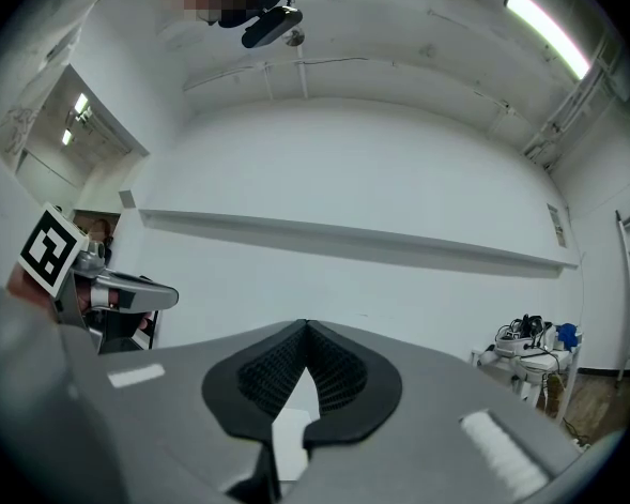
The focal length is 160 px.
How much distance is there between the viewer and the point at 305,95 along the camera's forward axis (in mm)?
1033

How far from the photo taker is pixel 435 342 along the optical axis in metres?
0.709

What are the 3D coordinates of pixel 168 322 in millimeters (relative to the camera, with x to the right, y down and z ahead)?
(-977, 488, 809)

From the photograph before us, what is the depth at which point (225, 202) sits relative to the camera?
2.705ft

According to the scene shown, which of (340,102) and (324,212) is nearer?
(324,212)

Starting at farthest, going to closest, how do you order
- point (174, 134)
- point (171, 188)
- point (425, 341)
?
point (174, 134) → point (171, 188) → point (425, 341)

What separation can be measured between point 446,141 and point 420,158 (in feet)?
1.355

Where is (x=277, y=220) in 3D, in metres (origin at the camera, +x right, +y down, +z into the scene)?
(-0.192, -0.159, 0.806)

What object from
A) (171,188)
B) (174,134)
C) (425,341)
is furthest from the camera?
(174,134)

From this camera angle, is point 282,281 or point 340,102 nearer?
point 282,281

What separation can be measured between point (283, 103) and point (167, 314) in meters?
1.865

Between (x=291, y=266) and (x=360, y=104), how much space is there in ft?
4.595

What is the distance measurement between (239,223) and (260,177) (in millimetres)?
303

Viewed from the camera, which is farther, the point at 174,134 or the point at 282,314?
the point at 174,134

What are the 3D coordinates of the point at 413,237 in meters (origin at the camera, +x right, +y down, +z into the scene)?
(0.496, -0.072, 0.744)

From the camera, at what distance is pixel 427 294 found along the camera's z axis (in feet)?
2.552

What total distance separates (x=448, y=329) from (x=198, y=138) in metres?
2.283

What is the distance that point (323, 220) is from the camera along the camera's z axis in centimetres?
76.1

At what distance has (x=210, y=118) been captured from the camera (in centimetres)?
109.9

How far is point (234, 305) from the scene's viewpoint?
32.48 inches

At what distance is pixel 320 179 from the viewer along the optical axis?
2.725 feet

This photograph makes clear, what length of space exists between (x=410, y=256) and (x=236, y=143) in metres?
1.363

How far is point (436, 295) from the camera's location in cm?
77.1
